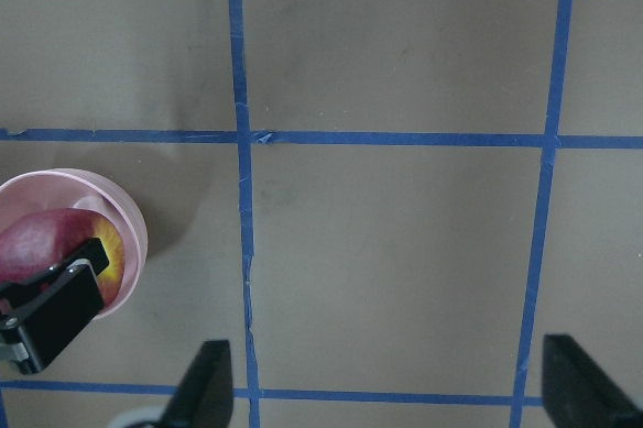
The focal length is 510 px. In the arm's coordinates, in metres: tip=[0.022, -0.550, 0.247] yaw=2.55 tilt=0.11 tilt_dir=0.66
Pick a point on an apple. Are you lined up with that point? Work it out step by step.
Apple: at (46, 236)
Spot straight below the gripper: (373, 175)
Error right in the image ≈ -0.218 m
Error up in the image ≈ -0.020 m
Image right, in the arm's axes = (cos(yaw), sin(yaw)) = (cos(2.55), sin(2.55)) = (-0.830, 0.558)
Image up, in the arm's axes = (-sin(yaw), cos(yaw)) = (-0.558, -0.830)
Move = error right · image right + error up · image up = -0.218 · (-0.830, 0.558) + (-0.020) · (-0.558, -0.830) = (0.192, -0.105) m
Goal = tip + move = (0.022, -0.550) + (0.192, -0.105) = (0.214, -0.655) m
Length of the move = √(0.192² + (-0.105)²) = 0.219 m
Lined up (within 0.02 m)? 0.219 ≥ 0.02, so no
